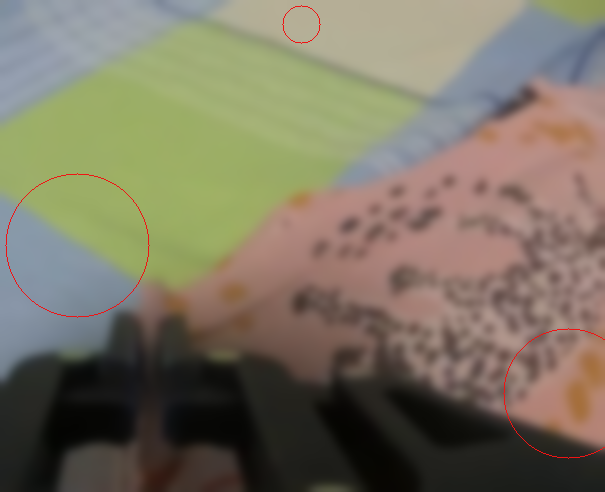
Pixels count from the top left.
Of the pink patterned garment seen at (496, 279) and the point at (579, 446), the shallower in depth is the point at (579, 446).
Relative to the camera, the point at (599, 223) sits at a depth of twenty centimetres.
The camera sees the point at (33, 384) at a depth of nine centimetres.
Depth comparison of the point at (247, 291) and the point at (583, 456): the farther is the point at (247, 291).
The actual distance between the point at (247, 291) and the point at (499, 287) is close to seven centimetres.
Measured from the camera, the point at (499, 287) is eighteen centimetres away.
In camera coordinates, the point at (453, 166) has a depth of twenty-one centimetres.
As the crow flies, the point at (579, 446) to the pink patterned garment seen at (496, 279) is eleven centimetres.
